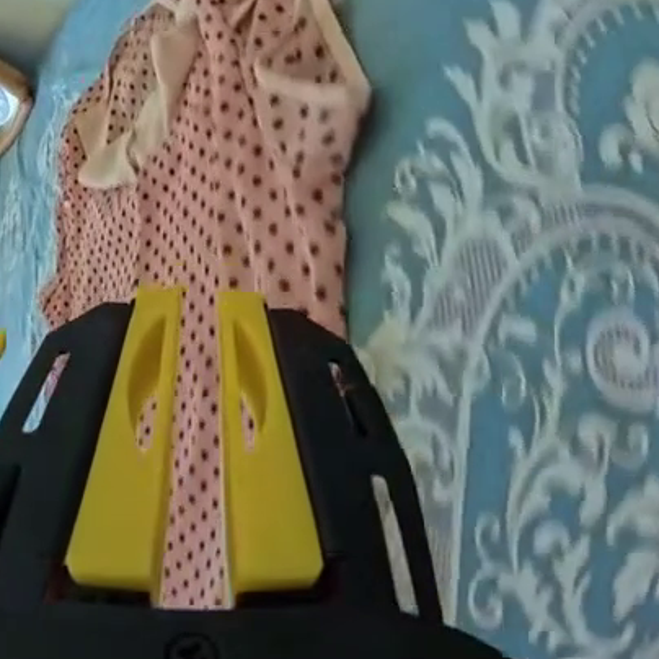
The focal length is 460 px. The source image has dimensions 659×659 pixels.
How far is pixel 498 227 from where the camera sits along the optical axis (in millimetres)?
195

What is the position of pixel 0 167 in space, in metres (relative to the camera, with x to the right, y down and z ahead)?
(-0.851, -0.441, 0.951)

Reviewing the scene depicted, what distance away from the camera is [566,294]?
0.176 metres

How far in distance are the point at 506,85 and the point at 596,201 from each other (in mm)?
66

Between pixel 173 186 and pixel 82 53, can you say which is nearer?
pixel 173 186

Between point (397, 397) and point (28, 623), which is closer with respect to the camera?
point (28, 623)

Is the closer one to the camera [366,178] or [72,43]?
[366,178]

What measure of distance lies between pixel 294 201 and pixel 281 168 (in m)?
0.025

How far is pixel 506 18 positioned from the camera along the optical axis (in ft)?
0.610

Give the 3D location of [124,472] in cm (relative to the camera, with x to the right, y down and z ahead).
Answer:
(-3.2, 2.4, 6.8)

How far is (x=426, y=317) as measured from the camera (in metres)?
0.215

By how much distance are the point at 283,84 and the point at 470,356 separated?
19.2cm

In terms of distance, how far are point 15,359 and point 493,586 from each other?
0.855 meters

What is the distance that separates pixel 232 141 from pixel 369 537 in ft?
0.966

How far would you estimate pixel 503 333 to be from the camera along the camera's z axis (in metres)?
0.192

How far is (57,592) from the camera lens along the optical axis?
0.051 metres

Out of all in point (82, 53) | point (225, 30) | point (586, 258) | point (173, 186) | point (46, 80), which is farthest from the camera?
point (46, 80)

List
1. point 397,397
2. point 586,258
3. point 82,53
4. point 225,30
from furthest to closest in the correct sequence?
point 82,53 → point 225,30 → point 397,397 → point 586,258

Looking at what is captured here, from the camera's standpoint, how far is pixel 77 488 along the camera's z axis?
0.062 metres

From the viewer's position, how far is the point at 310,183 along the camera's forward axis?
253 mm

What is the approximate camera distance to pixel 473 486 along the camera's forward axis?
0.193 m

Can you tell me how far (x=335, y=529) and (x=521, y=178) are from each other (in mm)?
171

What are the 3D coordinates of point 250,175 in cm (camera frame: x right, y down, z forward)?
(-4.9, -10.2, 29.1)
